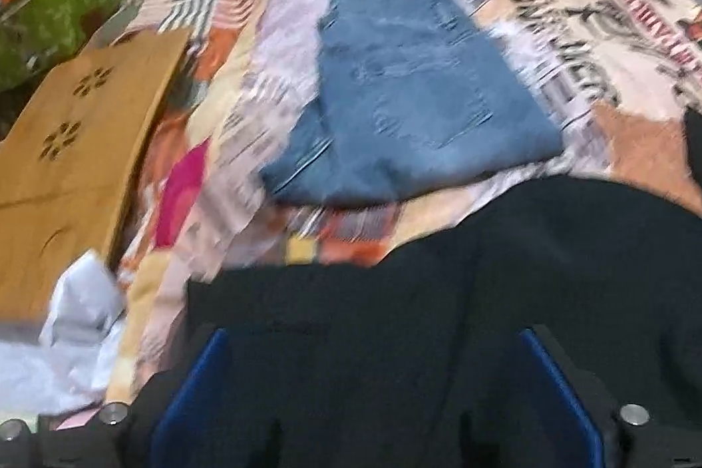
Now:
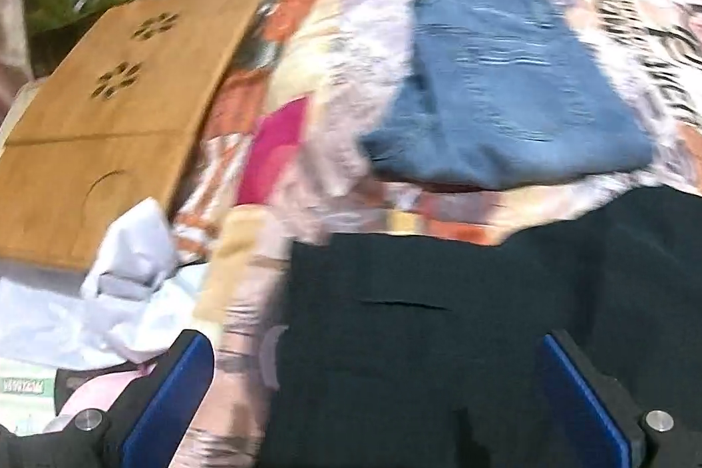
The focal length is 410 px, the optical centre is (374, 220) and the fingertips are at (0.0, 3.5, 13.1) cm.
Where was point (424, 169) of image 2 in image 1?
[319, 193]
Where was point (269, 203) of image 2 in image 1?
[176, 245]
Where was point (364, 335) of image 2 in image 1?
[250, 361]
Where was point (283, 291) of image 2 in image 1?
[182, 327]
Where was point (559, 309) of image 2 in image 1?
[447, 317]
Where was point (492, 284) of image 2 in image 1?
[375, 301]
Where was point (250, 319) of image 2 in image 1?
[158, 354]
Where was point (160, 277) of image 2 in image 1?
[108, 321]
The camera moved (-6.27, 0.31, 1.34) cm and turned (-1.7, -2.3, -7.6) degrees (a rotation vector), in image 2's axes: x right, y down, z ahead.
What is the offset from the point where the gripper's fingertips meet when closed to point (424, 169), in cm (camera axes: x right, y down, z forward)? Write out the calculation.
Same point in image 1: (319, 193)
Lens distortion: small
Corrected for the turn = (319, 193) rotated by (1.7, 2.3, 7.6) degrees = (340, 175)
Parallax in x = 340 - 424 = -84 px
Pixels from centre = 340 - 374 = -34 px
Depth = (focal length · move right - pixels from centre · move ahead) / parallax = (410 · (-6.27) - (-34) · 1.34) / (-84) = (-2570.7 - (-45.56)) / (-84) = -2525.14 / (-84) = 30.1 cm
Right of the camera = (x - centre x) · depth / focal length = (424 - 374) · 30.1 / 410 = 3.7 cm
Down from the camera = (y - centre y) · depth / focal length = (169 - 220) · 30.1 / 410 = -3.7 cm
Offset = (right, down, depth) - fingertips = (3.7, -3.7, 30.1) - (0.0, 3.5, 13.1) = (3.7, -7.2, 17.0) cm
Between the fingers? no
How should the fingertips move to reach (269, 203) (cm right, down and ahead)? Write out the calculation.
Same point in image 1: (176, 245)
Lens distortion: too large to triangulate
Estimated depth ≈ 25.4 cm
Right of the camera = (x - centre x) · depth / focal length = (269 - 374) · 25.4 / 410 = -6.5 cm
Down from the camera = (y - centre y) · depth / focal length = (203 - 220) · 25.4 / 410 = -1.1 cm
Offset = (right, down, depth) - fingertips = (-6.5, -1.1, 25.4) - (0.0, 3.5, 13.1) = (-6.5, -4.6, 12.3) cm
Between the fingers? no
